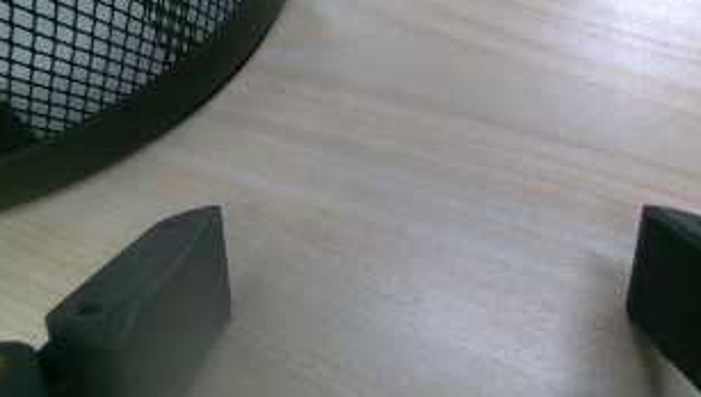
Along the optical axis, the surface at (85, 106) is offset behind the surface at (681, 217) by 8.2 centimeters.
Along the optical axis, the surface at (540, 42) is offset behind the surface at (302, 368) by 4.5 centimeters.
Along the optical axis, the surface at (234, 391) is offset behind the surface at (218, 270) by 2.8 centimeters.
